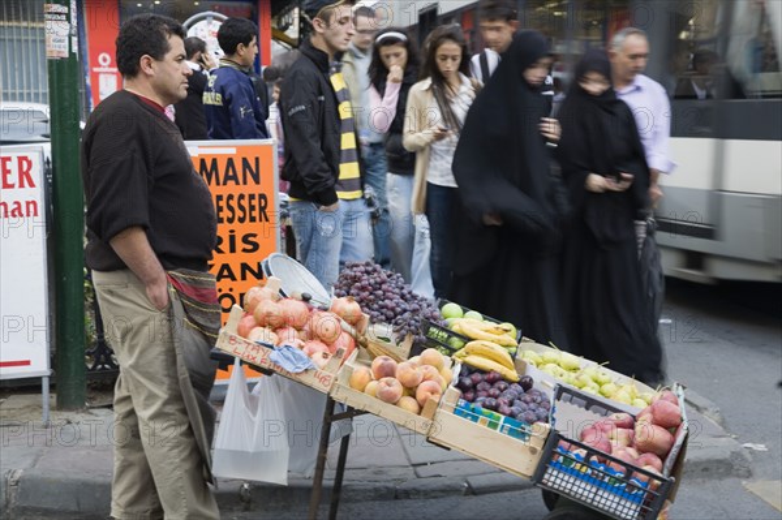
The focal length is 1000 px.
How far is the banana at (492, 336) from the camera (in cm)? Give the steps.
Opposite edges: (460, 328), (517, 341)
Actual span ≈ 25.1 cm
Span in pixels = √((517 − 460)² + (341 − 328)²) = 58 px
Depth = focal length × actual span ÷ span in pixels = 1000 × 25.1 ÷ 58 = 432.8 cm
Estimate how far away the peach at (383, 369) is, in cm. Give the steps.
Opposite edges: (370, 367), (396, 367)
Actual span ≈ 10.1 cm
Span in pixels = 396 − 370 = 26 px
Depth = focal length × actual span ÷ span in pixels = 1000 × 10.1 ÷ 26 = 388.5 cm
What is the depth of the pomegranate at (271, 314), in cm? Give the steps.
Opposite edges: (253, 315), (285, 315)
Actual span ≈ 12.7 cm
Span in pixels = 285 − 253 = 32 px
Depth = focal length × actual span ÷ span in pixels = 1000 × 12.7 ÷ 32 = 396.9 cm
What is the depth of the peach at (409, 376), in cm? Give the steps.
Opposite edges: (395, 375), (423, 375)
Actual span ≈ 10.8 cm
Span in pixels = 423 − 395 = 28 px
Depth = focal length × actual span ÷ span in pixels = 1000 × 10.8 ÷ 28 = 385.7 cm
